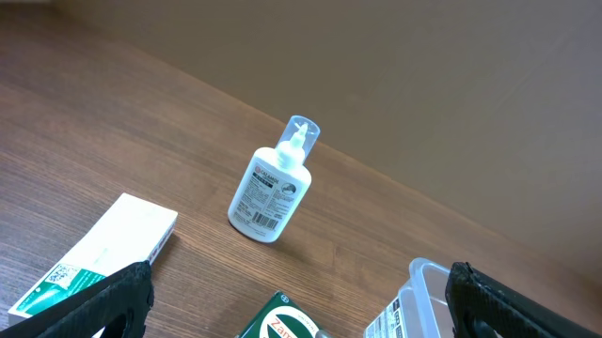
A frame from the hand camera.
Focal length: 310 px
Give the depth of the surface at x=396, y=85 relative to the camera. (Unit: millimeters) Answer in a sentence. Its depth is about 558 millimeters.
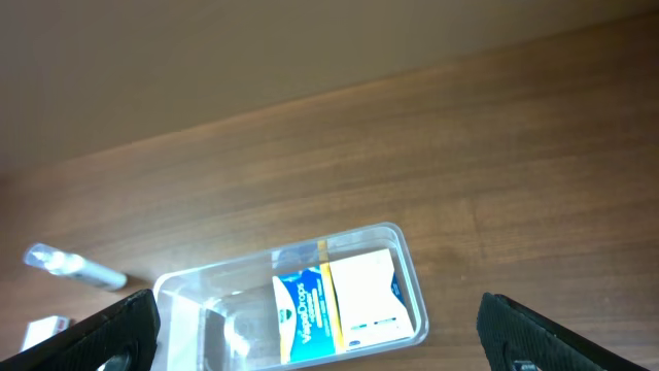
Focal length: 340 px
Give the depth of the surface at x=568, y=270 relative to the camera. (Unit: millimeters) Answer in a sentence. Its depth is about 403 millimeters.
